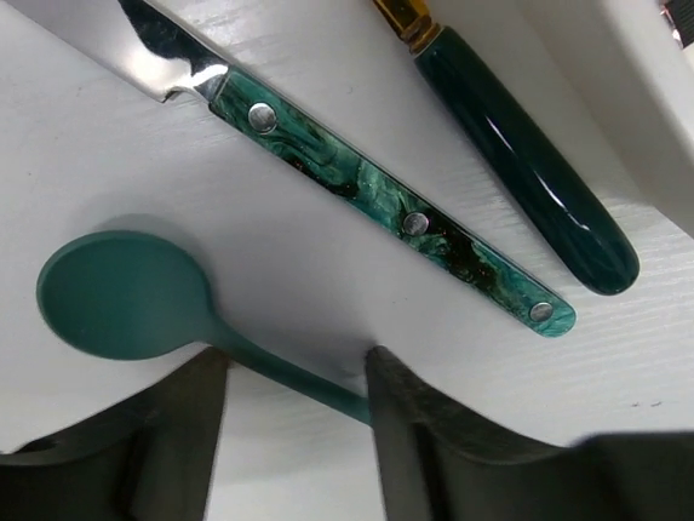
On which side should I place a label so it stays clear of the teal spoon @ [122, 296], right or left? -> Right.
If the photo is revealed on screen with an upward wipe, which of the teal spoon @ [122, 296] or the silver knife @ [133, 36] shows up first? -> The teal spoon.
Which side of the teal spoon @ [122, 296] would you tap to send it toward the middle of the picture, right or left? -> Left.
